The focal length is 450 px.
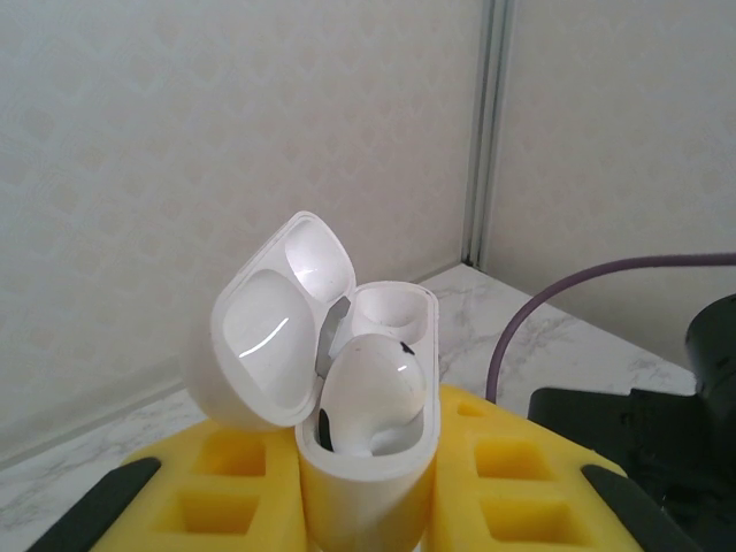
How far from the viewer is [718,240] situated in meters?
0.576

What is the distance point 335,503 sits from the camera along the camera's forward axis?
63mm

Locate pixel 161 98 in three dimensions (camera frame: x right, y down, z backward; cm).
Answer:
(-20.9, -18.1, -45.5)

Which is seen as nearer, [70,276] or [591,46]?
[70,276]

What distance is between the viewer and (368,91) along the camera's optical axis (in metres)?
0.613

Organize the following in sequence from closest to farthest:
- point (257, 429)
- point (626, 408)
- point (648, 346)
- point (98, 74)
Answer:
1. point (257, 429)
2. point (626, 408)
3. point (98, 74)
4. point (648, 346)

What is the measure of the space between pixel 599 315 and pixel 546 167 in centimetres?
26.1

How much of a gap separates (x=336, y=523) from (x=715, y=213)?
27.04 inches

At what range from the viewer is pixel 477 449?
68mm

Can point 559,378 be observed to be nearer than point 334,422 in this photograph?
No

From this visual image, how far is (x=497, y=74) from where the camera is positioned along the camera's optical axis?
28.70 inches

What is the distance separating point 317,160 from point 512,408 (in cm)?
40.2

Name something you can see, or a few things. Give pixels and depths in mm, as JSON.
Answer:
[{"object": "white charging case", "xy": [370, 476], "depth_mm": 59}]

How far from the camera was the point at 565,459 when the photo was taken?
0.062 metres

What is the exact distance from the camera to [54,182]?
42.6 cm

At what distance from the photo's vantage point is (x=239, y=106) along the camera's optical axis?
508 millimetres

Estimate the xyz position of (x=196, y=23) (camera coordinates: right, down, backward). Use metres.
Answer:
(-0.171, -0.253, -0.447)

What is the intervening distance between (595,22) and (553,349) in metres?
0.453
